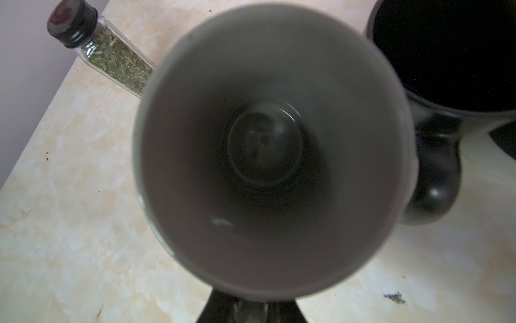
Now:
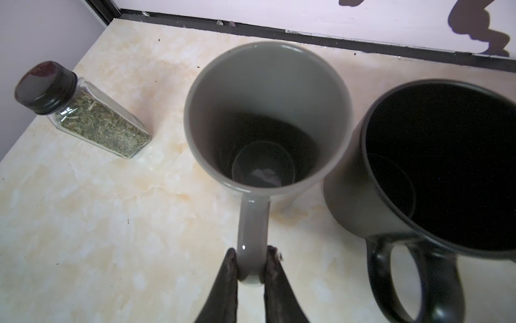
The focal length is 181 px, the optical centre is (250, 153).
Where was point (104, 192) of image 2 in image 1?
[131, 133]
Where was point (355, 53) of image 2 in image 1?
out of view
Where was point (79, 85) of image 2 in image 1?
[100, 21]
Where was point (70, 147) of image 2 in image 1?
[99, 96]
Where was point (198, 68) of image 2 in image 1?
[210, 12]
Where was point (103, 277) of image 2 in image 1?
[135, 201]
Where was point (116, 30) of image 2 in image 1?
out of view
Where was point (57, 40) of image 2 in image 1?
out of view
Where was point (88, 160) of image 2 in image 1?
[115, 107]
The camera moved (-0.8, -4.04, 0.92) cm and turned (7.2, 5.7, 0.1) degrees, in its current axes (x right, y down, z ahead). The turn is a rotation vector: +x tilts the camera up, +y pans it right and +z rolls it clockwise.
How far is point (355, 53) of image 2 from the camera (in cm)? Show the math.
Same point in image 1: out of view, so can't triangulate
Estimated depth ≈ 22.8 cm
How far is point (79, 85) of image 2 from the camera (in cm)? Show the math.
Same point in image 1: (100, 21)
Lens distortion: small, but non-square pixels can throw off triangulation
Estimated depth ≈ 16.2 cm
